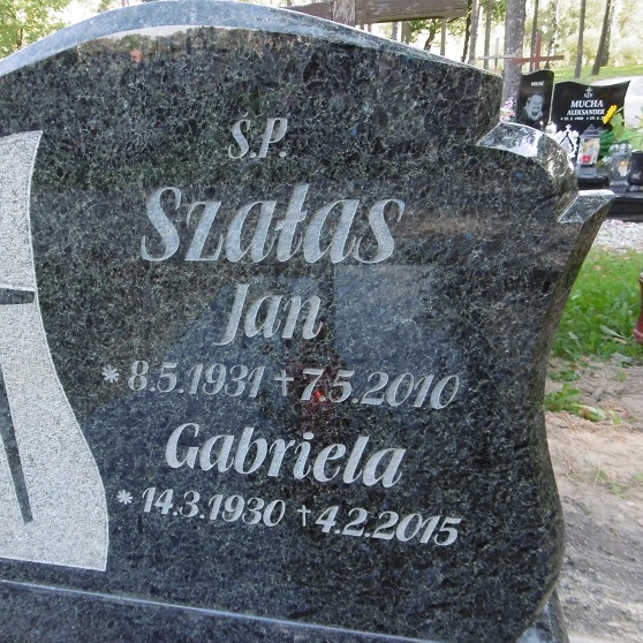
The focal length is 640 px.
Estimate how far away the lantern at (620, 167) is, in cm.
485.0
